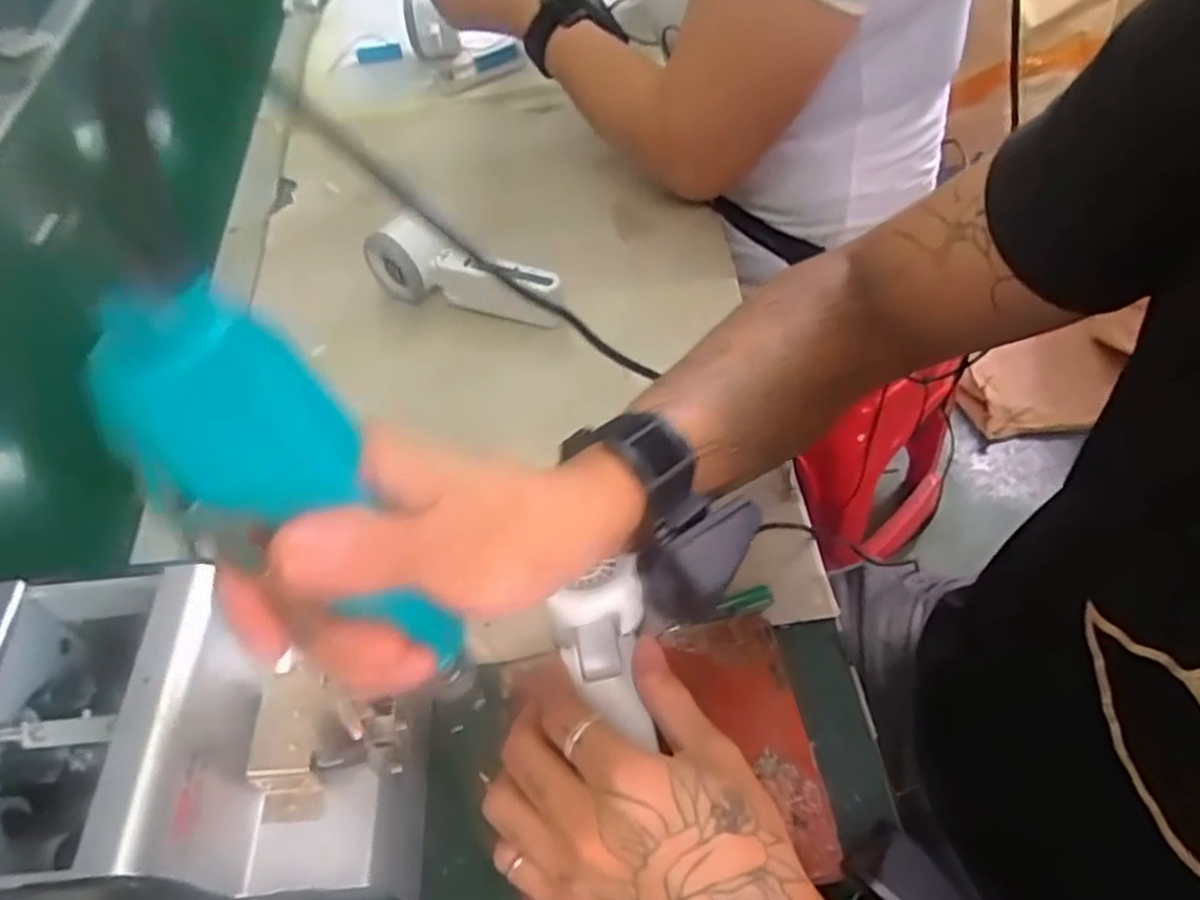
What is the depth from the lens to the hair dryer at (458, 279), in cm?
58.5
